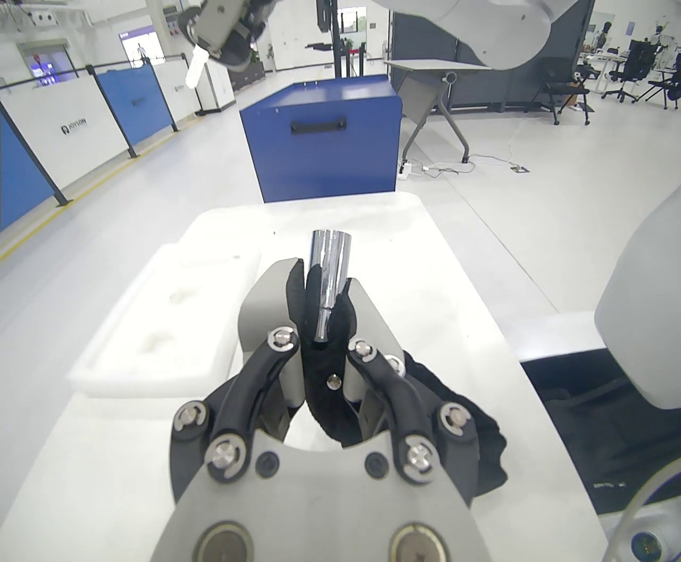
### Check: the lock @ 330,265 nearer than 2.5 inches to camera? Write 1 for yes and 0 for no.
0

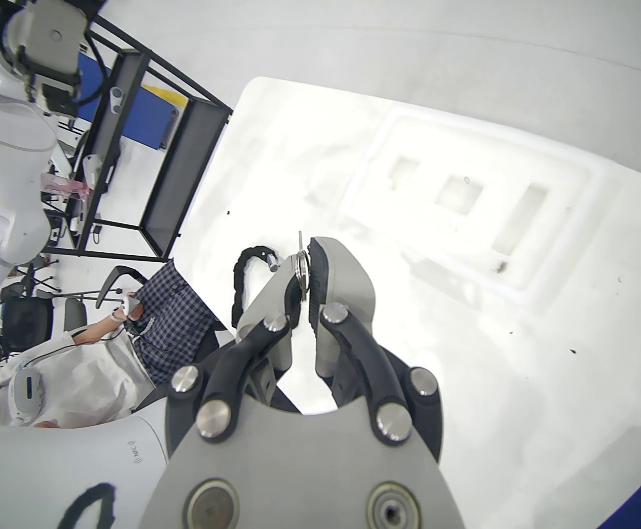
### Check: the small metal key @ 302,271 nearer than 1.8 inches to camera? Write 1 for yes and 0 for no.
0

